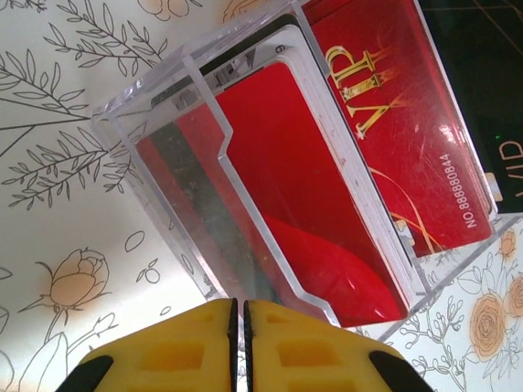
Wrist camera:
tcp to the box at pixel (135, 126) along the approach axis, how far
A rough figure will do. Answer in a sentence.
The box at pixel (135, 126) lies ahead of the gripper tips, along the gripper axis, by 0.05 m.

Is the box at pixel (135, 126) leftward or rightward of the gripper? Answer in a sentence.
With the gripper as reference, the box at pixel (135, 126) sits to the left.

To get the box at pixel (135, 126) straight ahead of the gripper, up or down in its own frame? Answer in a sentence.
In the tool frame, the vertical direction toward the box at pixel (135, 126) is up.

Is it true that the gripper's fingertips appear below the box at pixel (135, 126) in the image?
Yes.

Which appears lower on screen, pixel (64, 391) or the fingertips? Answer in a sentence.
In the picture, pixel (64, 391) appears lower than the fingertips.

